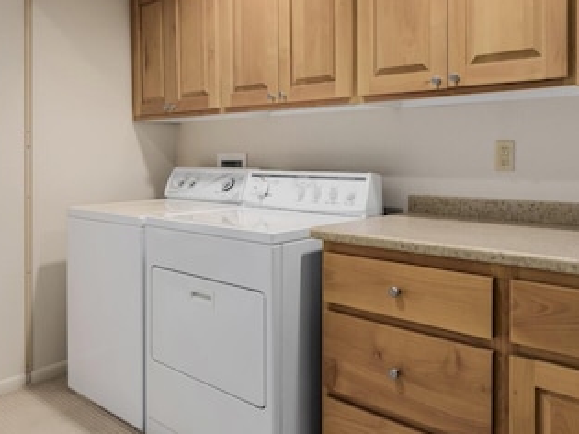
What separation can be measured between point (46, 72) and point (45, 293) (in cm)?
112

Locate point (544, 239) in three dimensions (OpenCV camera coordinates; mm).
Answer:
(719, 62, 1477)

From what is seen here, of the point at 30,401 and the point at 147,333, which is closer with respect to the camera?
the point at 147,333

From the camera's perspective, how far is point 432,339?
1470mm

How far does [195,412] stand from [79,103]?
1732 mm

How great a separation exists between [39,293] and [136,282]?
867mm

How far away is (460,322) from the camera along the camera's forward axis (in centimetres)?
140

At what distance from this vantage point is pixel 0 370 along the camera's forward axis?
2.74m

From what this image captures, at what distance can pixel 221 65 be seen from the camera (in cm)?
246

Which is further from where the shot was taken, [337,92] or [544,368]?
[337,92]

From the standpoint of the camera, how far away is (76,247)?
2.60 metres

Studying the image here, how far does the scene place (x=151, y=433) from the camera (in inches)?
89.9

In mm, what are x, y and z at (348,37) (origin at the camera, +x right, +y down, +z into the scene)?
(222, -672, 1944)

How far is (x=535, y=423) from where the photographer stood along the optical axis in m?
1.31

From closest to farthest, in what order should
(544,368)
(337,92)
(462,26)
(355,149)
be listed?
1. (544,368)
2. (462,26)
3. (337,92)
4. (355,149)

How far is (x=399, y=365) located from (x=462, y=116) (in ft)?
3.21

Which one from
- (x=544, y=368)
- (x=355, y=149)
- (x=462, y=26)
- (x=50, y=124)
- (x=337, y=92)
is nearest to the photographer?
(x=544, y=368)

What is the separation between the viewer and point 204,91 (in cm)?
256

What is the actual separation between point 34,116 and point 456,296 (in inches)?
89.4

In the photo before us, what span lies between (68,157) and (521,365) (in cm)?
242

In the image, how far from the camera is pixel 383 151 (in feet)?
7.42

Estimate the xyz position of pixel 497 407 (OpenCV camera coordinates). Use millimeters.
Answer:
(526, 474, 1375)

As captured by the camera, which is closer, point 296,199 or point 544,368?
point 544,368
